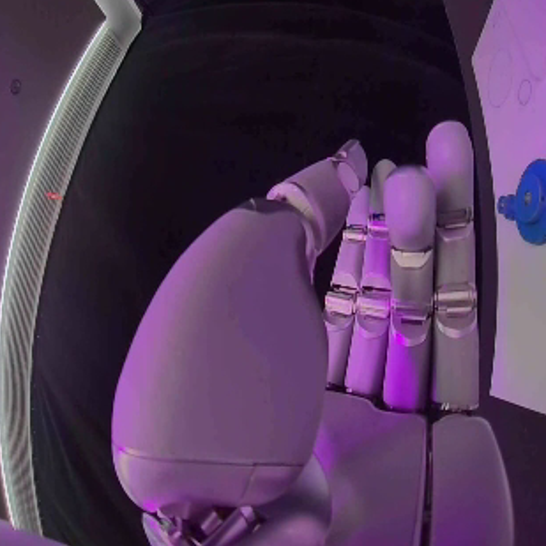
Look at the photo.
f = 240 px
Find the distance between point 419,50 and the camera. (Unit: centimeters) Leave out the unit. 52.0
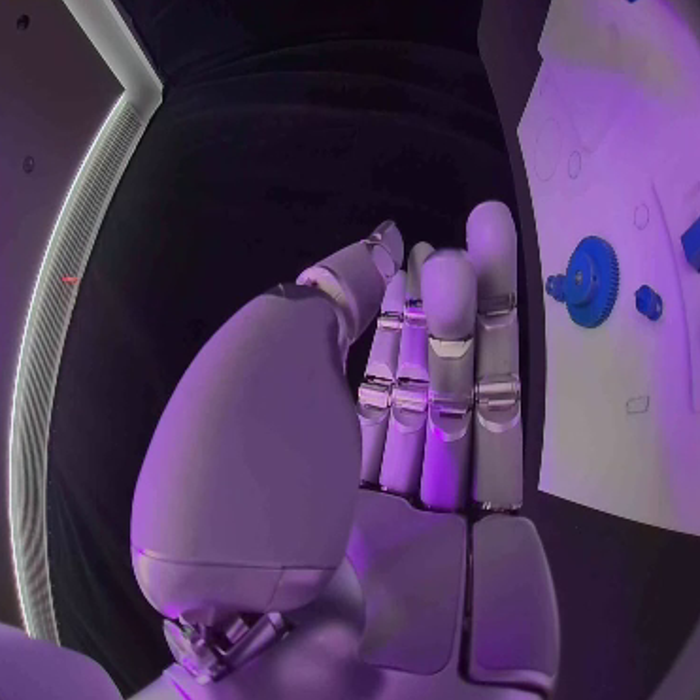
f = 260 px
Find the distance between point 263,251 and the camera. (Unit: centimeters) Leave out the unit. 63.2
